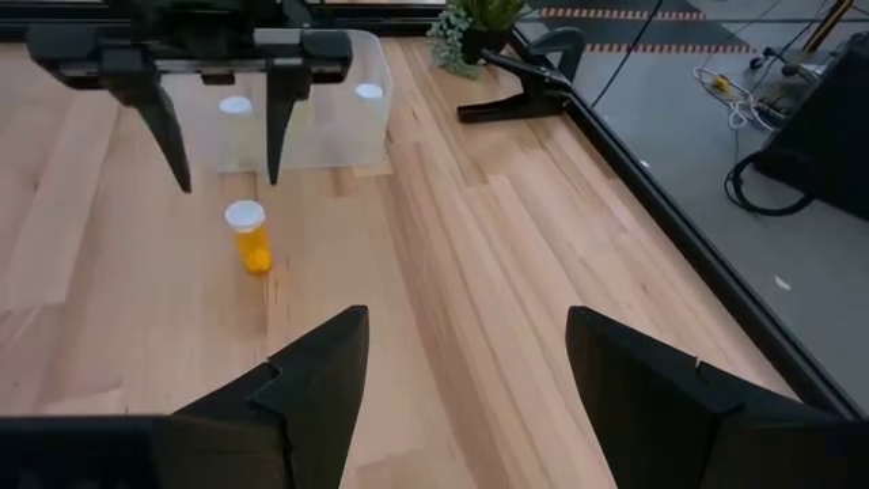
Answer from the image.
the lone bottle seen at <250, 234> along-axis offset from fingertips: 21 cm
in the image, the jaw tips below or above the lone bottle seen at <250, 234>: Below
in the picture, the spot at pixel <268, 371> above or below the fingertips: Below
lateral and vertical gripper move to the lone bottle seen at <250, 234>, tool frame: Left by 14 cm and down by 5 cm
